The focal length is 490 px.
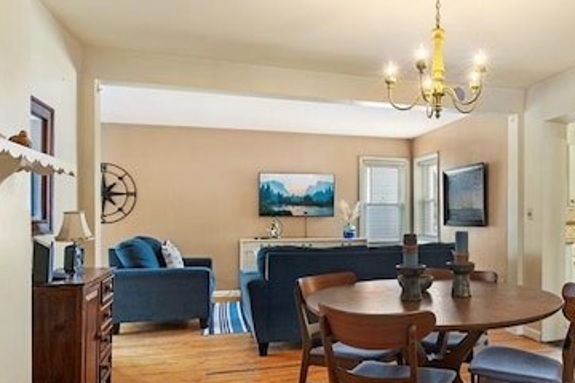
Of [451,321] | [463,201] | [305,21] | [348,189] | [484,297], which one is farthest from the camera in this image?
[348,189]

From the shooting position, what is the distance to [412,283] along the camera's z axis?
7.73 ft

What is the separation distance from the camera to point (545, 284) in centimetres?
429

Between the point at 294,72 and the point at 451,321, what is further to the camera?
the point at 294,72

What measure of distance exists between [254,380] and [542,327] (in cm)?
273

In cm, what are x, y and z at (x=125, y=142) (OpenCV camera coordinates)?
(-223, -68, 746)

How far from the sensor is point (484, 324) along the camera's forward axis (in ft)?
5.94

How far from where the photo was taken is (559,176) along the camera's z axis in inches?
170

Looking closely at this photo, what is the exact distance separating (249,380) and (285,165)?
4580 millimetres

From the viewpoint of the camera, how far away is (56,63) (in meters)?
3.60

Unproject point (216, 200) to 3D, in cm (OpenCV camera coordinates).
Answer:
(-101, 14, 758)

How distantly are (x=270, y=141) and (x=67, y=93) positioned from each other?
412 centimetres

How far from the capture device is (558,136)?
14.2 feet

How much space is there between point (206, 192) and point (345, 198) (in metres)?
2.15

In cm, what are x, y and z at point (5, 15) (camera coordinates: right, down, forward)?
(-93, -59, 186)

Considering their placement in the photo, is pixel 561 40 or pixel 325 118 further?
pixel 325 118

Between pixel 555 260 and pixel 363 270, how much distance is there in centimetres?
186

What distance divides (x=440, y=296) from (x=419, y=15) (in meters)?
1.81

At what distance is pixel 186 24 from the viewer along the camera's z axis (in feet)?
11.7

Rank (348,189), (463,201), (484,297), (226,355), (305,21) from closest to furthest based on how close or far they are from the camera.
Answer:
(484,297) → (305,21) → (226,355) → (463,201) → (348,189)

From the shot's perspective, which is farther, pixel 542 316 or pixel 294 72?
pixel 294 72

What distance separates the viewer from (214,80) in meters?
4.31

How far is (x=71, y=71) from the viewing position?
3923 millimetres
